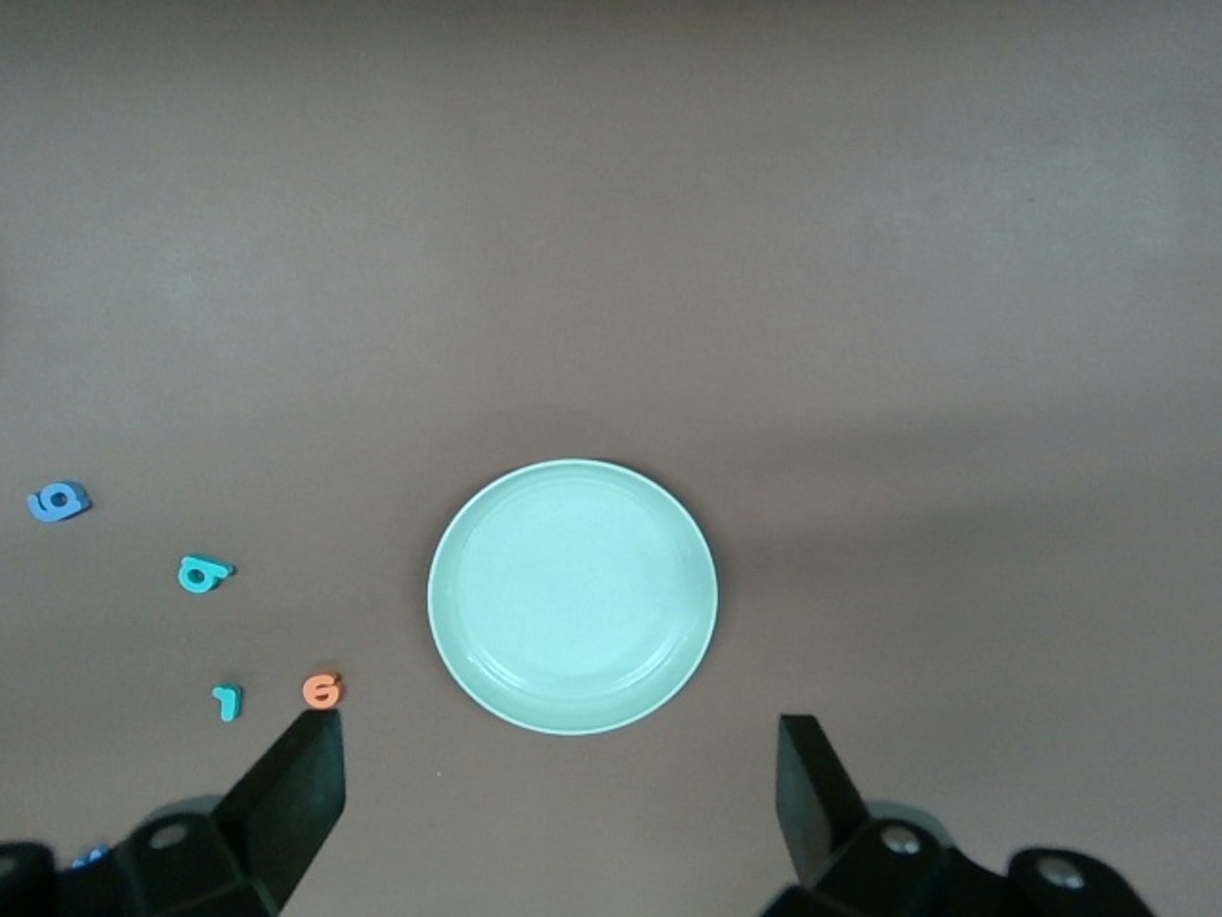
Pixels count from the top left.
Operator: I'm curious how wide the plate seen at (569,577) is.
1) 20.0 cm 2) 13.4 cm
Robot: 1
